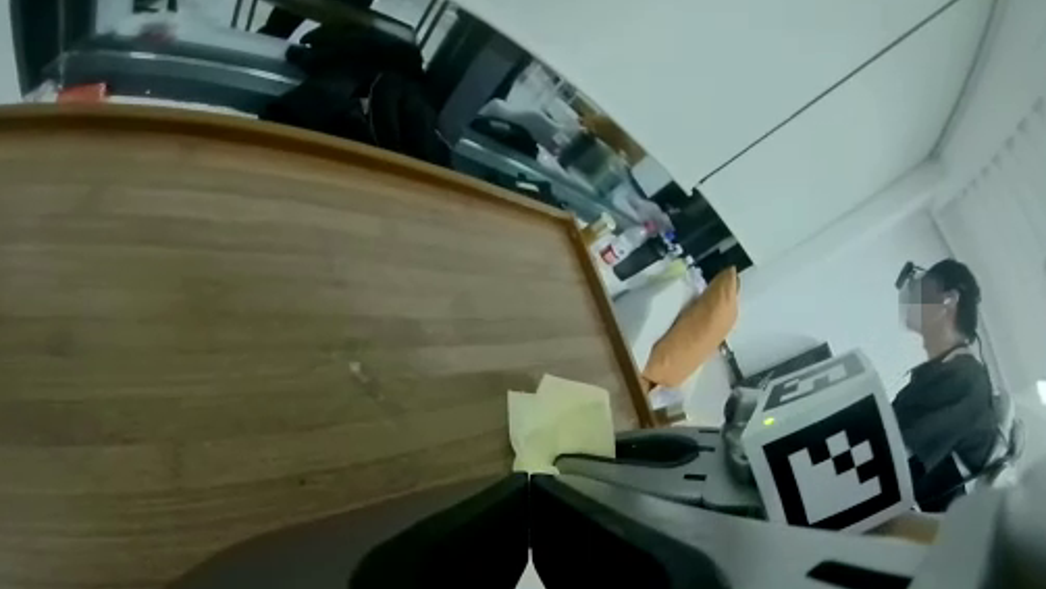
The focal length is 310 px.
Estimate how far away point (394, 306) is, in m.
0.192
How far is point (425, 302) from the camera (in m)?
0.208
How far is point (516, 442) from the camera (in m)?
0.209
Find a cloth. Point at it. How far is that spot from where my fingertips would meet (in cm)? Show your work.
Where the fingertips would meet: at (546, 470), depth ~ 11.0 cm
Cloth: at (564, 423), depth ~ 21.0 cm
Forward = object depth - fingertip depth = 21.0 - 11.0 = 10.0 cm
Right of the fingertips ~ 2.0 cm
Down from the fingertips ~ 1.4 cm
Total distance = sqrt(forward**2 + right**2 + down**2) = sqrt(10.0**2 + 2.0**2 + 1.4**2) = 10.3 cm
